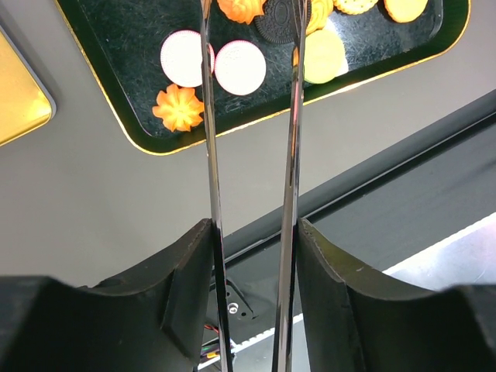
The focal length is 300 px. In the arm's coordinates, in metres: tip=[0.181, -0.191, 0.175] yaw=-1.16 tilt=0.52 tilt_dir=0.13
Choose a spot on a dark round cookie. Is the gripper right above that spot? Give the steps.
Dark round cookie: pixel (280, 21)
Where the gripper would land: (230, 145)
Error right in the image ~ 0.044 m
Error up in the image ~ 0.108 m
Image right, in the arm's axes = (cos(yaw), sin(yaw)) = (cos(-1.16), sin(-1.16)) = (0.399, -0.917)
Image up, in the arm's axes = (-sin(yaw), cos(yaw)) = (0.917, 0.399)
Move = error right * image right + error up * image up = 0.044 * (0.399, -0.917) + 0.108 * (0.917, 0.399) = (0.117, 0.003) m
Goal = tip + move = (0.181, -0.191) + (0.117, 0.003) = (0.298, -0.188) m
Length of the move = sqrt(0.117**2 + 0.003**2) = 0.117 m
Lined up (within 0.02 m)? 0.117 >= 0.02, so no
